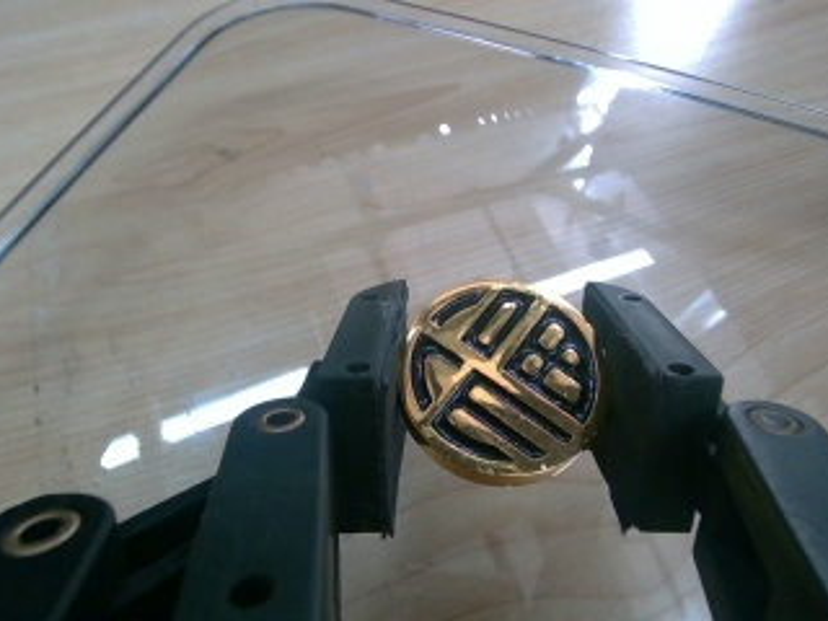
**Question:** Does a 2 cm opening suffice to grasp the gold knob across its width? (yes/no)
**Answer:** no

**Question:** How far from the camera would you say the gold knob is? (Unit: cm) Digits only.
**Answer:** 9.1

